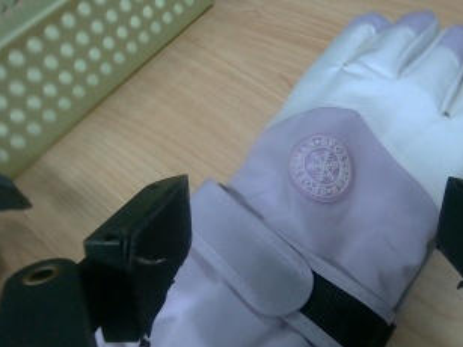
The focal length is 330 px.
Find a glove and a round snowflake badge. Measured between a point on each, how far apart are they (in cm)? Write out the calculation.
Glove: pixel (314, 230), depth ≈ 13.4 cm
Round snowflake badge: pixel (320, 169), depth ≈ 13.9 cm
Difference across the image ≈ 2.5 cm
Depth difference = 13.9 - 13.4 = 0.5 cm
Distance = √(difference across the image² + depth difference²) = √(2.5² + 0.5²) = 2.5 cm
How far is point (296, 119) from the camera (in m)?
0.159
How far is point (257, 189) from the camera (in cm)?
15.4
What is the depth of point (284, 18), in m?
0.312
